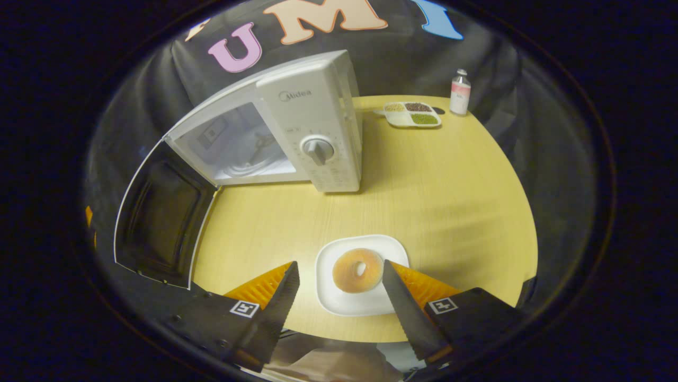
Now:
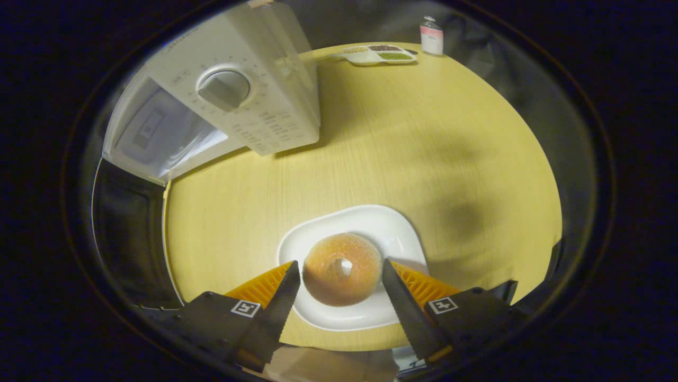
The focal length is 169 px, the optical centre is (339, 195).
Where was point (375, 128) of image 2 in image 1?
[396, 187]
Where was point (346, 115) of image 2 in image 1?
[379, 174]
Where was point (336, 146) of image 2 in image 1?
[368, 195]
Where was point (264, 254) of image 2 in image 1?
[303, 257]
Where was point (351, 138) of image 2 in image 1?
[380, 192]
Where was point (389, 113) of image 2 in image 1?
[408, 177]
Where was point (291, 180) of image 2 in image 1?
[335, 212]
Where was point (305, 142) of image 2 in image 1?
[350, 190]
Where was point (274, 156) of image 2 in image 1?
[325, 193]
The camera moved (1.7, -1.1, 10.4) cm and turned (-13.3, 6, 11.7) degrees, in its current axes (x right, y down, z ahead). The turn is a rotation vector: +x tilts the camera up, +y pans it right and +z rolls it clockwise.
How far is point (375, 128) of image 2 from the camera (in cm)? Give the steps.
In image 1: (396, 187)
Lens distortion: too large to triangulate
Depth by eye ≈ 18.5 cm
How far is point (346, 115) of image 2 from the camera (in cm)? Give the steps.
In image 1: (379, 174)
Lens distortion: too large to triangulate
Depth by eye ≈ 20.1 cm
